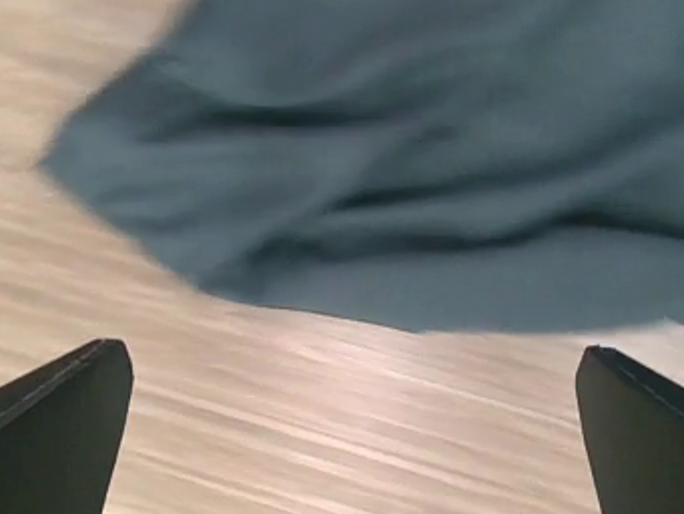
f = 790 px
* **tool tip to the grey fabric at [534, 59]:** 15.6 centimetres
